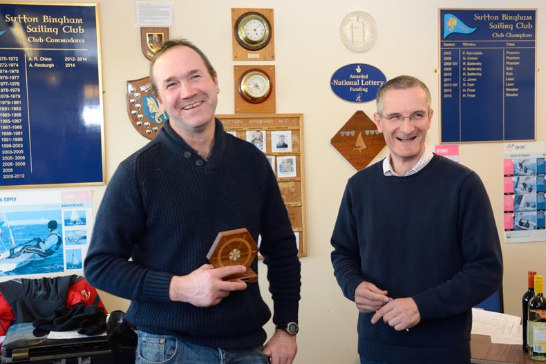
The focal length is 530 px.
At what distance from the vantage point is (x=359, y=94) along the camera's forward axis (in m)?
3.29

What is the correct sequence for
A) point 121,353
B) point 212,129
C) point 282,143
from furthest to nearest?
point 282,143
point 121,353
point 212,129

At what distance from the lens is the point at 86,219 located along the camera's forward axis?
3051mm

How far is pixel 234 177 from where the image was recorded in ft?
4.89

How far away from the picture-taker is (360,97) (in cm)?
329

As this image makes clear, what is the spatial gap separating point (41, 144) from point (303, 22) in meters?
1.69

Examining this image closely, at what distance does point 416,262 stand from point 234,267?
623 millimetres

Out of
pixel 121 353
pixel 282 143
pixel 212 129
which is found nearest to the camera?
pixel 212 129

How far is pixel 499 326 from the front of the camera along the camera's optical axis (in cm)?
237

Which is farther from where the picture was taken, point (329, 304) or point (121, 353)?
point (329, 304)

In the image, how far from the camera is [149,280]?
1.32 m

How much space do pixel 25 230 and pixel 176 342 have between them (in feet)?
6.55

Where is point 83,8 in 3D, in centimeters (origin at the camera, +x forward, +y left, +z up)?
(299, 107, 98)

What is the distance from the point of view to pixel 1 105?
293 cm

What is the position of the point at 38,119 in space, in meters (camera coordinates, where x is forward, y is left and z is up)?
(2.97, 1.32, 0.35)

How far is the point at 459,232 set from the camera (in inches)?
65.4

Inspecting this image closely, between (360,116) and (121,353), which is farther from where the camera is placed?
(360,116)

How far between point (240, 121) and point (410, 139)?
5.24 ft

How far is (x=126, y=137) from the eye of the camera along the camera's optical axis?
3086mm

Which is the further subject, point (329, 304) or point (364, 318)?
point (329, 304)

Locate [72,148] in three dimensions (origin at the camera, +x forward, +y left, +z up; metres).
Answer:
(3.02, 1.14, 0.19)

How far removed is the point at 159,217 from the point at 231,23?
2046 millimetres

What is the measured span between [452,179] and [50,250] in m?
2.30
